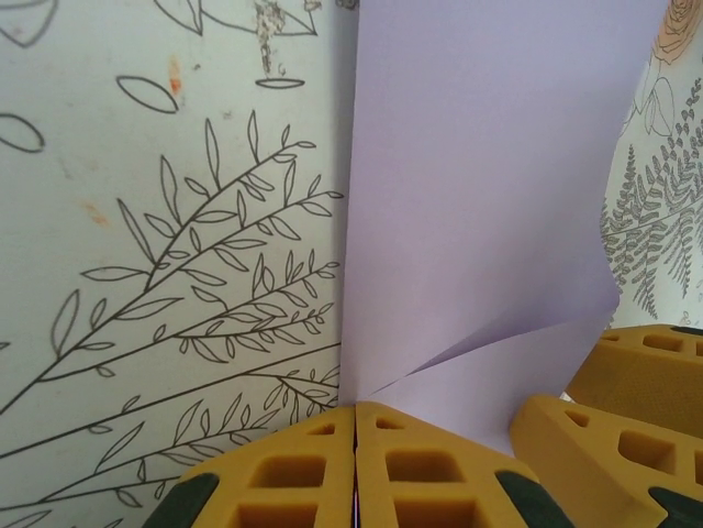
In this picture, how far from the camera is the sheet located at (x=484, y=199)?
The camera is 9.6 cm from the sheet located at (x=484, y=199).
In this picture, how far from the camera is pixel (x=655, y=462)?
The camera is 9.3 cm from pixel (x=655, y=462).
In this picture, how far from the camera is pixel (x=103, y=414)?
The camera is 6.4 cm from pixel (x=103, y=414).
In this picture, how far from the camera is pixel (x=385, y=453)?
The camera is 7.0 cm from pixel (x=385, y=453).
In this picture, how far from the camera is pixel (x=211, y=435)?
The camera is 7.5 cm from pixel (x=211, y=435).
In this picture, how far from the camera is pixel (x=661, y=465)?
The camera is 9.0 cm from pixel (x=661, y=465).
